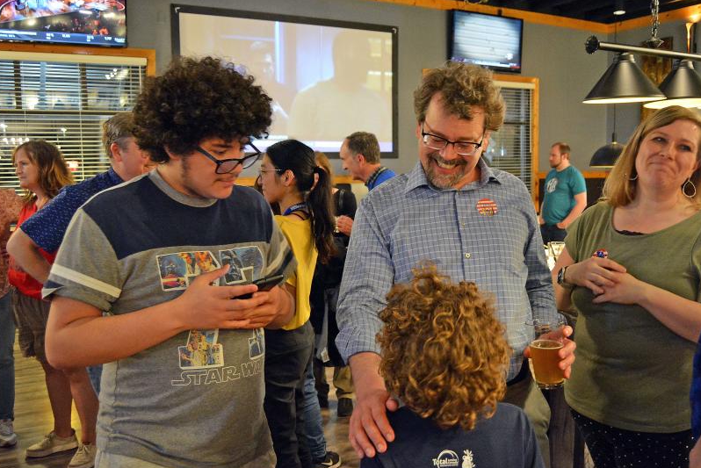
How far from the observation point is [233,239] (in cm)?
151

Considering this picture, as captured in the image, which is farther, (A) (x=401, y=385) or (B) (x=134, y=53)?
(B) (x=134, y=53)

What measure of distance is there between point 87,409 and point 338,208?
6.84 feet

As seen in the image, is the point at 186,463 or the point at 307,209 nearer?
the point at 186,463

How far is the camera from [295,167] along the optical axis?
281 cm

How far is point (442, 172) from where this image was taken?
164 centimetres

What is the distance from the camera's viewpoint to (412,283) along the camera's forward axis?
1301mm

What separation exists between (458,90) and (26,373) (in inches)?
191

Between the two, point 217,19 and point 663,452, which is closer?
point 663,452

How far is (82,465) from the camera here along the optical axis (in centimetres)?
336

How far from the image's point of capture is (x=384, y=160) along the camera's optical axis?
7.76m

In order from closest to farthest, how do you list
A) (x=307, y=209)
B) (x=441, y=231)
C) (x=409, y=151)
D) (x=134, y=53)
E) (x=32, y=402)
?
(x=441, y=231) → (x=307, y=209) → (x=32, y=402) → (x=134, y=53) → (x=409, y=151)

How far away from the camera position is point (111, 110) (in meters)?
6.48

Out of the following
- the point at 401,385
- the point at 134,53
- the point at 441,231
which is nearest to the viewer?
the point at 401,385

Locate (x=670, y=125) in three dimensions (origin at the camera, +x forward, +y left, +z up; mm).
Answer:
(1870, -970, 330)

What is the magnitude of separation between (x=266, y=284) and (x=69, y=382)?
7.83 feet

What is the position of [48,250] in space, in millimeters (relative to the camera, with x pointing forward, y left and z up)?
(2614, 1245, -69)

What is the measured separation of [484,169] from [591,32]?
8.67 meters

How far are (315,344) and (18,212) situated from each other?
1889mm

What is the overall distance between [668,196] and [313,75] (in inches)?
230

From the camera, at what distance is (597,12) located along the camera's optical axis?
30.0 ft

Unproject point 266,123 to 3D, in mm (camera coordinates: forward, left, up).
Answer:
(1589, 212, 280)

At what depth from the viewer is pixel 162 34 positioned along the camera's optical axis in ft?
21.5
